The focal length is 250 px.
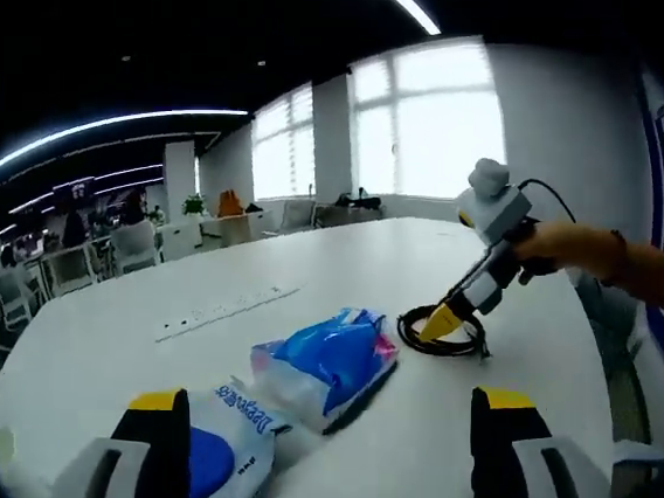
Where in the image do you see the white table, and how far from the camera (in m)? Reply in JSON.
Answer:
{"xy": [352, 256], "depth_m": 0.733}

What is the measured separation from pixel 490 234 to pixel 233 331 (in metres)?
0.359

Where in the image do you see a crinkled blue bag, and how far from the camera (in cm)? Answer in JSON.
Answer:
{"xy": [323, 360], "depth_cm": 19.1}

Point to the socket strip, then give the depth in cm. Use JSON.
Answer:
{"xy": [229, 312], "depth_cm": 39.4}

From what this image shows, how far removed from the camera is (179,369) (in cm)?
23.7

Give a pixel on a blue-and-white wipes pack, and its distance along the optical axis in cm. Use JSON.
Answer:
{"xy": [218, 460], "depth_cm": 11.2}

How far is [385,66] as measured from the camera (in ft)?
7.693

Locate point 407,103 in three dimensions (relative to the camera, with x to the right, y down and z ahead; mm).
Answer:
(808, -1628, 2294)

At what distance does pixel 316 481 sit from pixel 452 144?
256.4 centimetres

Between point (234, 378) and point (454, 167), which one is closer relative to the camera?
point (234, 378)

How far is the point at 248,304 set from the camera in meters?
0.426

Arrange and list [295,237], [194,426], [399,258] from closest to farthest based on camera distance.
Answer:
[194,426]
[399,258]
[295,237]

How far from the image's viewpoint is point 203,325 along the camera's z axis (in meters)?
0.350

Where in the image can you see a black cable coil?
[443,348]

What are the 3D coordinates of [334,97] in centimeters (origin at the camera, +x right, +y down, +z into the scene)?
(3.0, -208.0, 292.3)

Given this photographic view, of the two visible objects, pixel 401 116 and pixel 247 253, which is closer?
pixel 247 253

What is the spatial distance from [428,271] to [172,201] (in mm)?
5375

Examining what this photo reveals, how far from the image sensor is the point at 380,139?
2676 mm

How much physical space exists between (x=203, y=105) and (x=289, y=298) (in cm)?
478.9

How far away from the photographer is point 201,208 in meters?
3.504

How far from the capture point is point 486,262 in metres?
0.207

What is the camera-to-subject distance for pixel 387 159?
2.666 m
